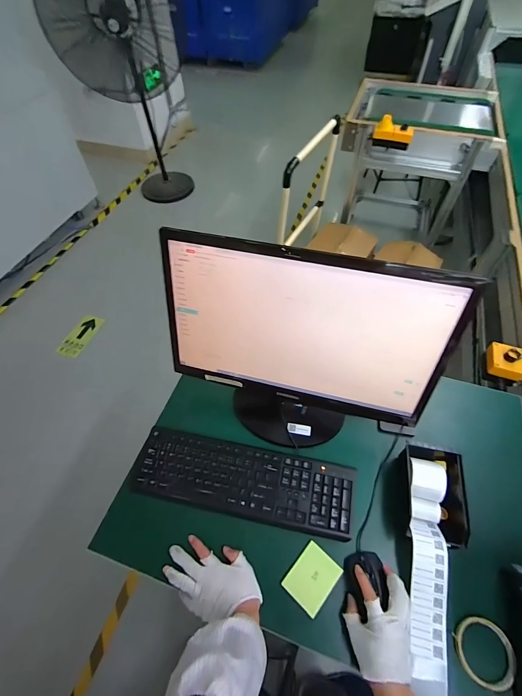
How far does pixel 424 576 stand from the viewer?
0.568 m

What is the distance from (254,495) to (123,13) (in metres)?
2.775

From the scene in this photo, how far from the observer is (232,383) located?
27.80 inches

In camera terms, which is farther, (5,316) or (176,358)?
(5,316)

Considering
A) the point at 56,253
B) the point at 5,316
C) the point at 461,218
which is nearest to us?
the point at 461,218

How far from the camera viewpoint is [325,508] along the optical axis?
2.125 ft

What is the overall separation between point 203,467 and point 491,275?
119.5 cm

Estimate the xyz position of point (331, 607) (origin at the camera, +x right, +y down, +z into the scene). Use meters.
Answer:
(0.121, 0.449, 0.570)

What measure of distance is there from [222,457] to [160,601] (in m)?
0.867

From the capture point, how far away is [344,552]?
0.628m

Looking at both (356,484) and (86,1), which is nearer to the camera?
(356,484)

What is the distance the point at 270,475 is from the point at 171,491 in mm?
203

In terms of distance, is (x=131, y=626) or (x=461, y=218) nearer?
(x=131, y=626)

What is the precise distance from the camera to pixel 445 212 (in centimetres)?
174.0

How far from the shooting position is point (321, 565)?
1.986 feet

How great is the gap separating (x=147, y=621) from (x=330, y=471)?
1.002m

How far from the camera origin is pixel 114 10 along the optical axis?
1937mm

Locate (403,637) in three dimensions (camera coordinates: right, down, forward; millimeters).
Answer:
(226, 458, 523)

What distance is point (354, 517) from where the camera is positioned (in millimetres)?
649

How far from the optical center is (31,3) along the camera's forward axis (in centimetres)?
174.2

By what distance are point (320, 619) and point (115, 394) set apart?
7.957 ft

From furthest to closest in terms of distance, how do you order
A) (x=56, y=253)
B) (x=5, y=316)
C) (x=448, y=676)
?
(x=56, y=253)
(x=5, y=316)
(x=448, y=676)

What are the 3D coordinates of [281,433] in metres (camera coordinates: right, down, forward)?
(0.046, 0.193, 0.742)
